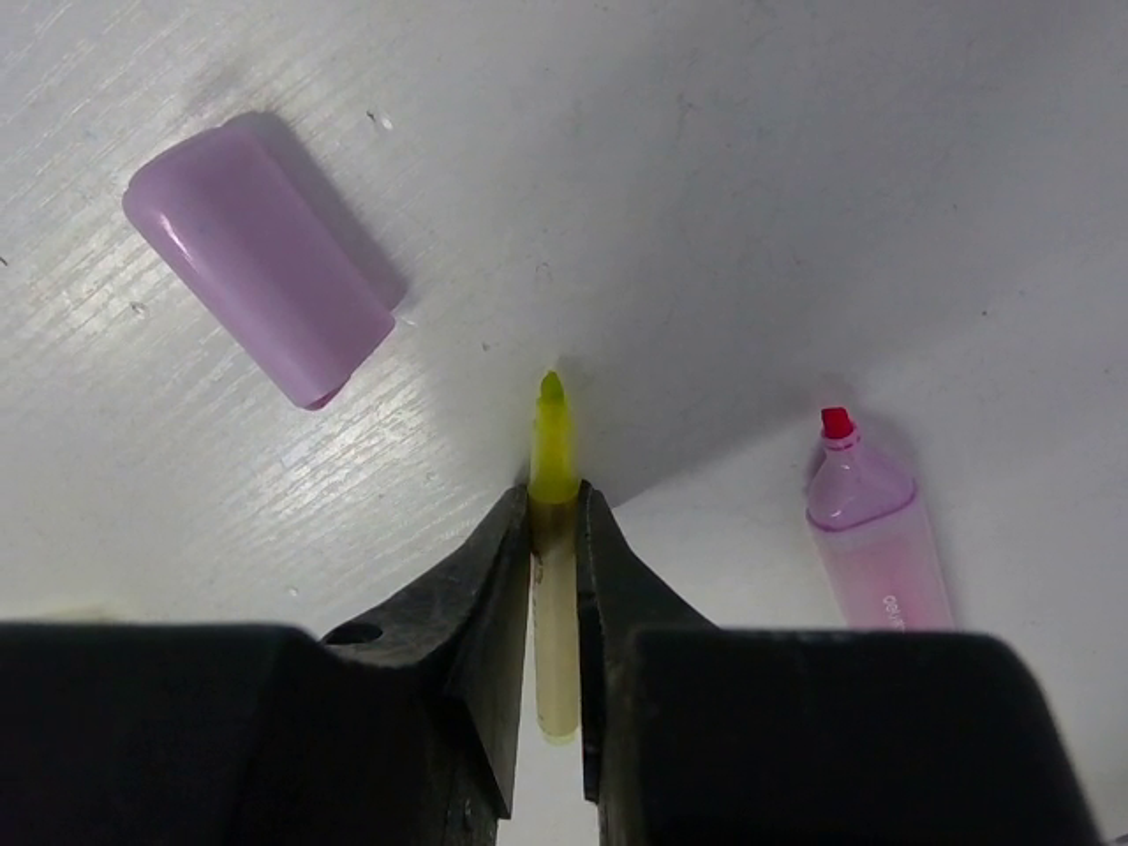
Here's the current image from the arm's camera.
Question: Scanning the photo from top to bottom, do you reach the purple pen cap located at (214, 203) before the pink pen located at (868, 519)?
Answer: yes

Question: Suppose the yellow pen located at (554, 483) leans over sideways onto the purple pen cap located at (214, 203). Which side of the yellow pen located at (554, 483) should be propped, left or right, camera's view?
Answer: left

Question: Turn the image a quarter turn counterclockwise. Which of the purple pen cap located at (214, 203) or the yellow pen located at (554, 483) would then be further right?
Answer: the yellow pen

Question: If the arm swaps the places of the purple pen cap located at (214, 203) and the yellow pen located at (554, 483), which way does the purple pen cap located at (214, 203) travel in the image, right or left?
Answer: right

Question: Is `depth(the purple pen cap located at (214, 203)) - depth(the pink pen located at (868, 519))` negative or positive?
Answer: negative

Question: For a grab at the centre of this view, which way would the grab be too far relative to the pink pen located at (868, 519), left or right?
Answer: left

